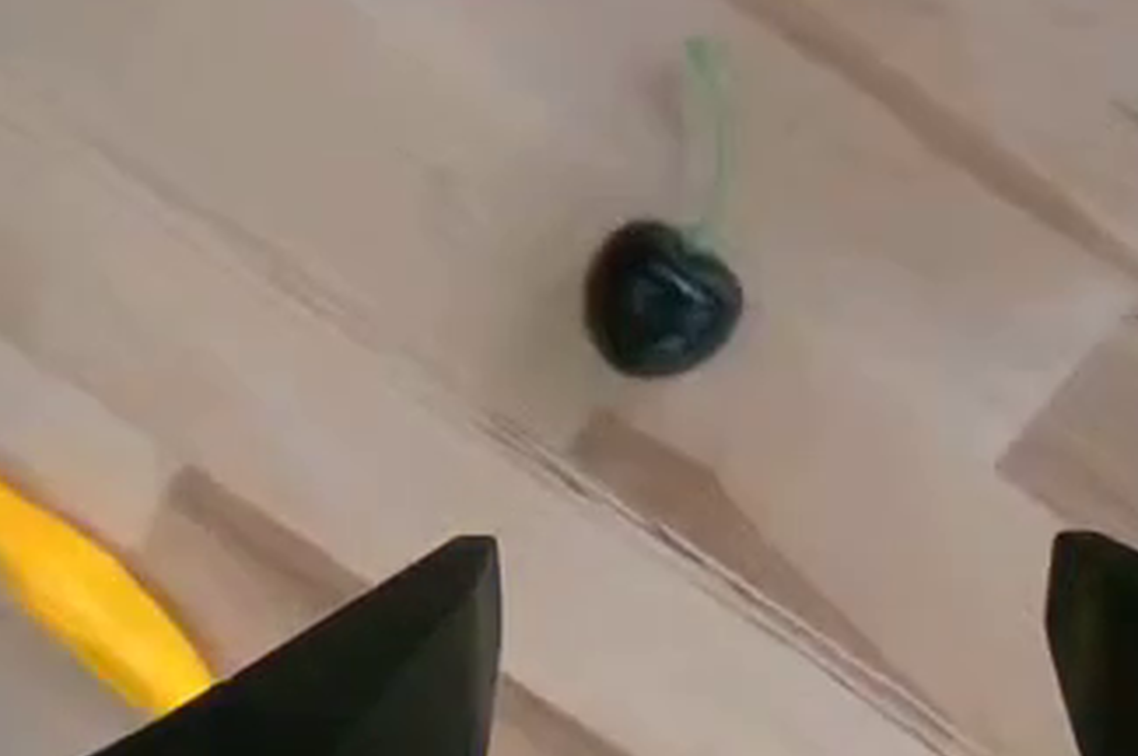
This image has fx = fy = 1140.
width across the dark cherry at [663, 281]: 2.4 cm.
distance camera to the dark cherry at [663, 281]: 17.9 cm.
